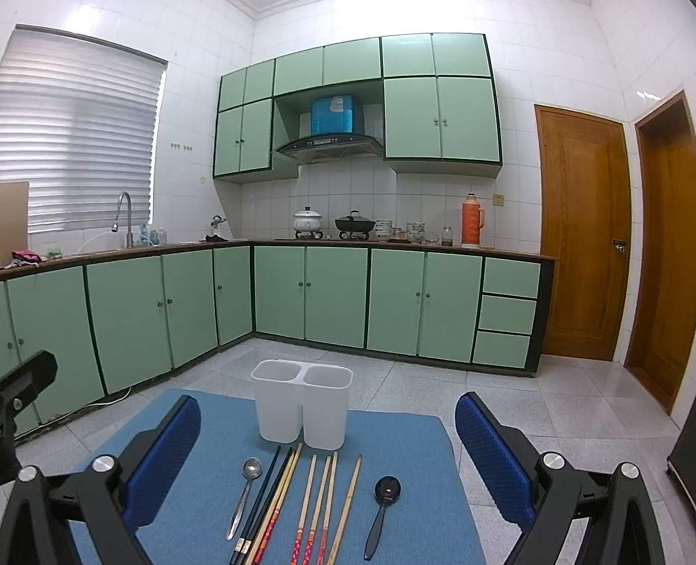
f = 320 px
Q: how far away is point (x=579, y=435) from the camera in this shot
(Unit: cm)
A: 109.3 cm
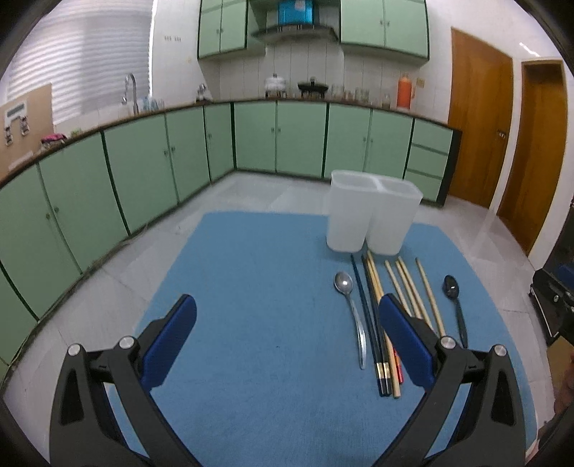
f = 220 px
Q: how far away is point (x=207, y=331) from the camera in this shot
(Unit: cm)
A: 24.5 cm
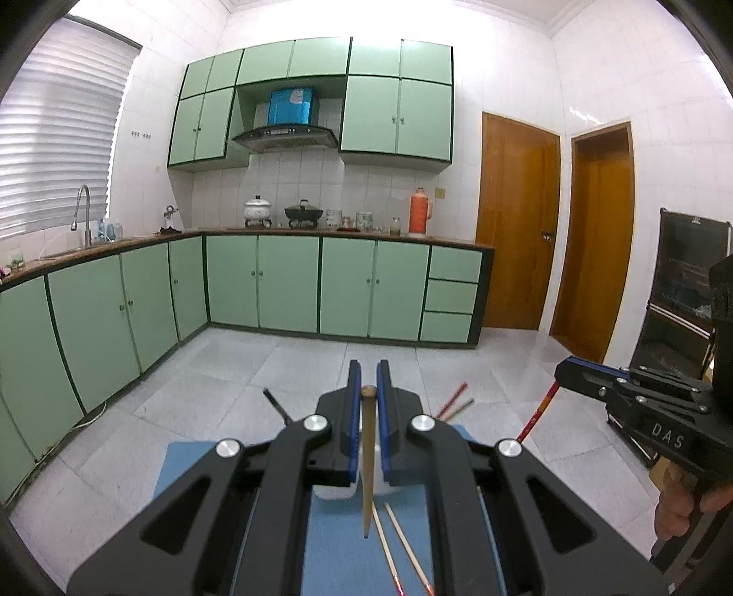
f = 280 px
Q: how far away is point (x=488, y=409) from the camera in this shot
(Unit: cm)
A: 134.0 cm
